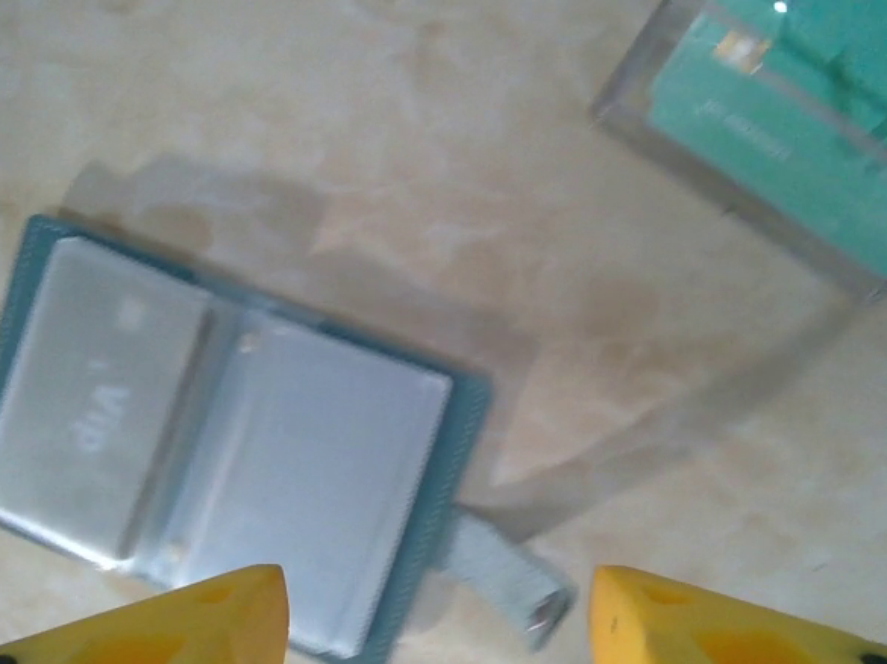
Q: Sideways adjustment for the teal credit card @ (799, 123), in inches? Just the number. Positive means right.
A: 3.8
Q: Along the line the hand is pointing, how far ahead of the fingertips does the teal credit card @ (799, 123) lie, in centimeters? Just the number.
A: 10.0
